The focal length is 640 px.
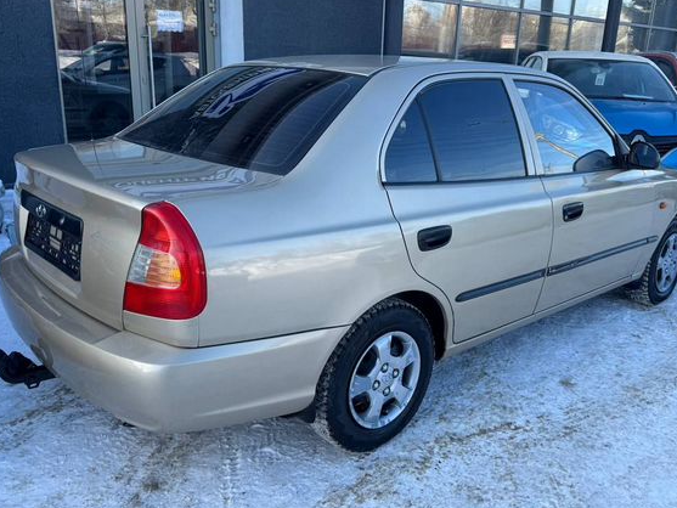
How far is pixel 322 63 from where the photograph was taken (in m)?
3.14

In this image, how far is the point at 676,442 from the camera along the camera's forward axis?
9.68 ft

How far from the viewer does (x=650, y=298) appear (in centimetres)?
451

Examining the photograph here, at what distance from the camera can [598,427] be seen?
10.1 ft

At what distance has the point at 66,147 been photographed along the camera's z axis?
303 cm

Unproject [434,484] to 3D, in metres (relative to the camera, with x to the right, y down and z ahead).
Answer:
(0.39, 0.95, 2.64)

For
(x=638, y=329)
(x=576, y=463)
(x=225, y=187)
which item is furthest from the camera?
(x=638, y=329)

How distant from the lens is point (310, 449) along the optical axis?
9.33ft

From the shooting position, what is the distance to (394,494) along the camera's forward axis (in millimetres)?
2572

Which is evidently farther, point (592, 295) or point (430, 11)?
point (430, 11)

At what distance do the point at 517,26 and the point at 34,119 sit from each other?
9999 mm

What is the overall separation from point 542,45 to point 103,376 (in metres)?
13.9

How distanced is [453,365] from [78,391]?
81.5 inches

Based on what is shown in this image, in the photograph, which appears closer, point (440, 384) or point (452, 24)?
point (440, 384)

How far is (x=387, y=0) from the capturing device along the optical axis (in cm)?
1006

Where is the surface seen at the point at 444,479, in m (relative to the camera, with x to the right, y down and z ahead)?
(0.44, 0.94, 2.67)

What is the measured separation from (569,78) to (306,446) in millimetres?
6410

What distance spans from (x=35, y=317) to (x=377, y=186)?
1421 millimetres

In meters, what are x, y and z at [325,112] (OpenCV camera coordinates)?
(-0.05, -0.58, 2.64)

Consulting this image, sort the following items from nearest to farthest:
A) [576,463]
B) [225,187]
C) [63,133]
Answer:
1. [225,187]
2. [576,463]
3. [63,133]

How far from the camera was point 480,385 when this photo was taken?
11.3 feet

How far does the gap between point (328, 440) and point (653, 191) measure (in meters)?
2.74

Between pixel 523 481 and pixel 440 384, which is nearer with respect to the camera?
pixel 523 481
